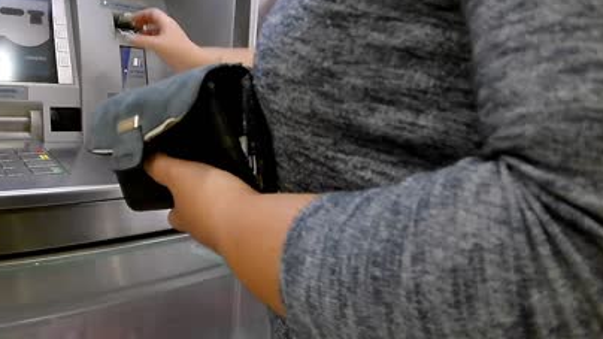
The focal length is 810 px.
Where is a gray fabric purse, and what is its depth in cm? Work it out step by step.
Pixel: (185, 130)
Endpoints: (88, 144), (264, 121)
Apparent size = sqrt((264 - 88)^2 + (144 - 121)^2) = 177 px
Physical size ≈ 15.4 cm
Distance from the camera = focal length * physical size / apparent size = 810 * 15.4 / 177 = 70.5 cm
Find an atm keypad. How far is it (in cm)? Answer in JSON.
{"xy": [9, 163], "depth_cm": 108.1}
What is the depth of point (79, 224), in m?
0.973
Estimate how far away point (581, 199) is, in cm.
48.3
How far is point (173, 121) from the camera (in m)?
0.678
